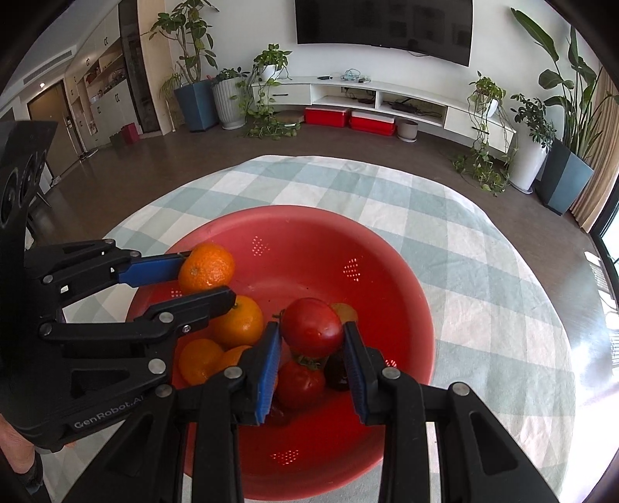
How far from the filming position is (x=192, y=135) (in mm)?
1914

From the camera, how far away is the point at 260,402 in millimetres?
66

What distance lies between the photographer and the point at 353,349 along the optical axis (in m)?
0.093

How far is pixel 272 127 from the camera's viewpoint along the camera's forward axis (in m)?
1.616

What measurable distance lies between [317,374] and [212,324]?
0.262ft

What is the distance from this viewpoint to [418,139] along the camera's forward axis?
62.01 inches

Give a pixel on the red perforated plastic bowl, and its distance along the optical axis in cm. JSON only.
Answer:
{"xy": [386, 271], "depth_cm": 15.2}

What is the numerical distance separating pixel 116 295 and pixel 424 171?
5.022 ft

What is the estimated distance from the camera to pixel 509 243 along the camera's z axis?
0.242 meters

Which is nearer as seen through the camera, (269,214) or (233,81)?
(269,214)

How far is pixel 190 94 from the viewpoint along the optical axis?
1568mm

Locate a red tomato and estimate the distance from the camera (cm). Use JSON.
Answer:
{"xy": [312, 327], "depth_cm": 10.8}

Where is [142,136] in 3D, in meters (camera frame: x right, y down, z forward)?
(-2.310, -1.825, 2.275)

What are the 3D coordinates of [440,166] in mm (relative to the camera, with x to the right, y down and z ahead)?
(868, -678, 1303)

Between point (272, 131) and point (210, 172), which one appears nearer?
point (210, 172)

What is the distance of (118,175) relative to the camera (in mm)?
1642

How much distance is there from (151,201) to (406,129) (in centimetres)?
187.9

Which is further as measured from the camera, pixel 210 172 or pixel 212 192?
pixel 210 172

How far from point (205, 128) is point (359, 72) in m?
1.550
